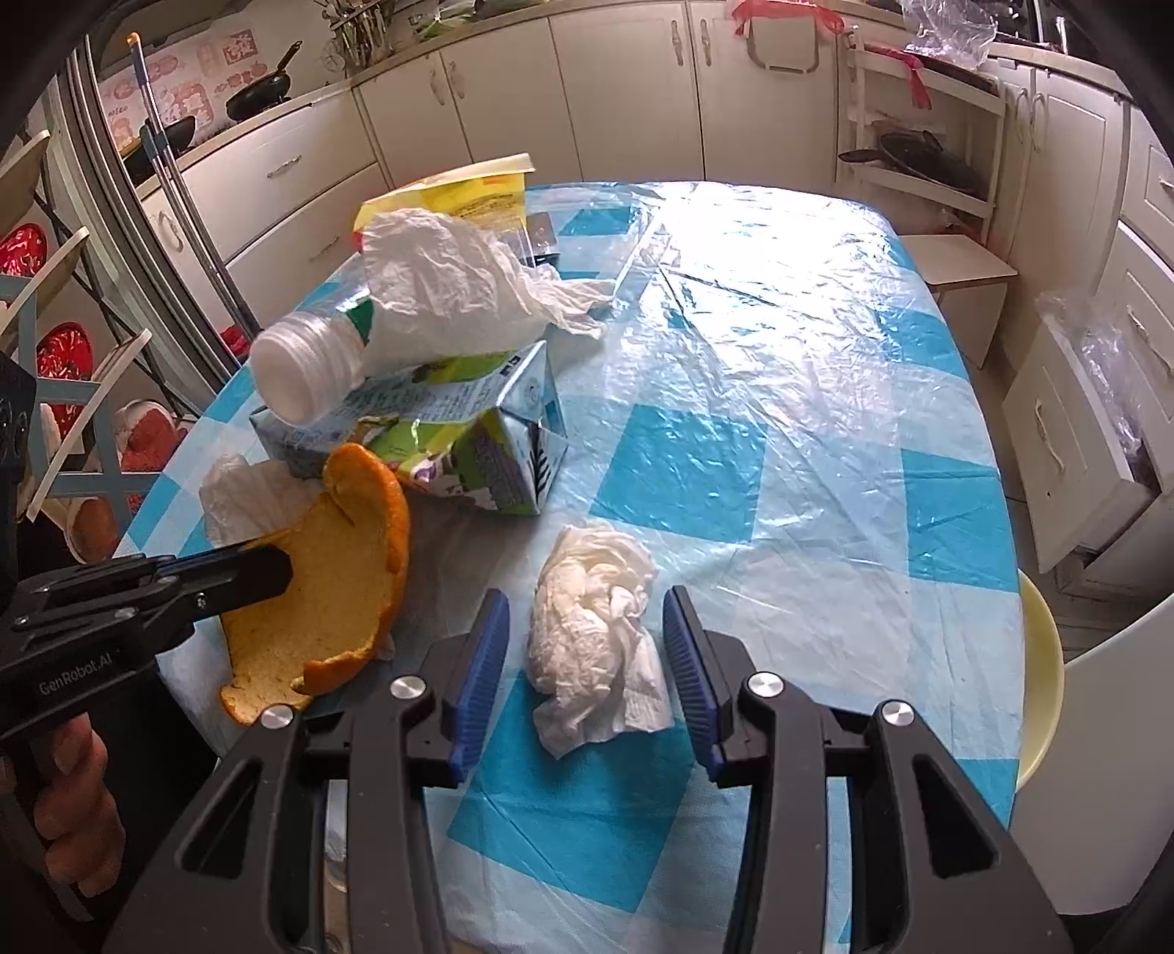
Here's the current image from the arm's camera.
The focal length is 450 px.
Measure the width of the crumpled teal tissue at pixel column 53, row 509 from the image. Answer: Not in view.
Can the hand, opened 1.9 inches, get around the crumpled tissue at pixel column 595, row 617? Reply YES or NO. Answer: YES.
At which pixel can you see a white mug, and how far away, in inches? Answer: Not in frame.
